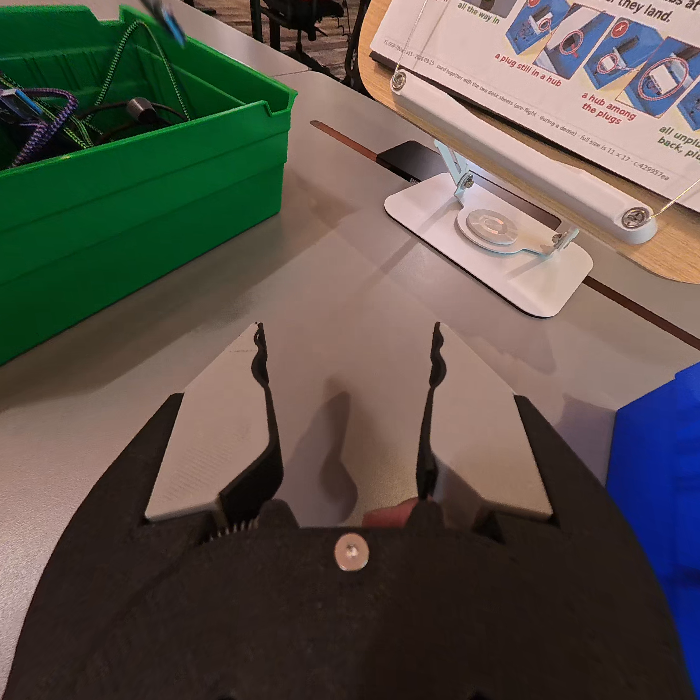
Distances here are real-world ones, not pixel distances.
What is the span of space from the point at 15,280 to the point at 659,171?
0.361 m

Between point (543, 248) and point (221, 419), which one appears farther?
point (543, 248)

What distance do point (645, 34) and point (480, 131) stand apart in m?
0.090

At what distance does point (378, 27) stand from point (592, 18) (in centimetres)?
15.6

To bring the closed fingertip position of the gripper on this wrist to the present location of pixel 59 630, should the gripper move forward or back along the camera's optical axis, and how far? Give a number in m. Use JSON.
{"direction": "back", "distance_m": 0.109}

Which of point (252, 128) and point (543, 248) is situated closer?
point (252, 128)

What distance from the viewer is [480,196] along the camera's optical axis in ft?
1.275

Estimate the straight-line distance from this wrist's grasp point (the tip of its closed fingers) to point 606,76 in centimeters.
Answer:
21.7

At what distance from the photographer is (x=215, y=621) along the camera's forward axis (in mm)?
42

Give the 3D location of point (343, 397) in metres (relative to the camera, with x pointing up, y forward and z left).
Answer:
(-0.034, 0.209, 0.005)

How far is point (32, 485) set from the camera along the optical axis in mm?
153

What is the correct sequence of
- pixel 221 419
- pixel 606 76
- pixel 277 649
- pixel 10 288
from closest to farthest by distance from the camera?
pixel 277 649 < pixel 221 419 < pixel 10 288 < pixel 606 76

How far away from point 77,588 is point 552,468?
95mm

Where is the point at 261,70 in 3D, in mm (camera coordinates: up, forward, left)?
(489, 514, 155)

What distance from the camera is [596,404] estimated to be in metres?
0.243

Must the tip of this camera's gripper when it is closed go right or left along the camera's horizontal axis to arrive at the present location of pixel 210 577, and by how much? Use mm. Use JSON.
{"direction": "left", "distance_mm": 22}

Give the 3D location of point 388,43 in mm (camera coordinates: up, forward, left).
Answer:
(247, 236, -31)

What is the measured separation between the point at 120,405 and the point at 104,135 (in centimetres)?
23.3

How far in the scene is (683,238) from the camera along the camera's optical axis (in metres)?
0.174

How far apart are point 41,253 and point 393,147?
44.3 centimetres

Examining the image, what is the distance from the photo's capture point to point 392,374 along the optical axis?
22.6cm

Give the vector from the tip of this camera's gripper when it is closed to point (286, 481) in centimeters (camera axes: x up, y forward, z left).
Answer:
(-9.2, 2.1, 3.7)

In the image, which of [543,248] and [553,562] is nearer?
[553,562]

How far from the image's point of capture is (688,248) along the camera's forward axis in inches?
6.84

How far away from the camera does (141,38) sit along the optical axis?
0.277 meters

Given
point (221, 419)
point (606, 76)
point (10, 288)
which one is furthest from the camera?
point (606, 76)

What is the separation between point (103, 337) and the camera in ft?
0.667
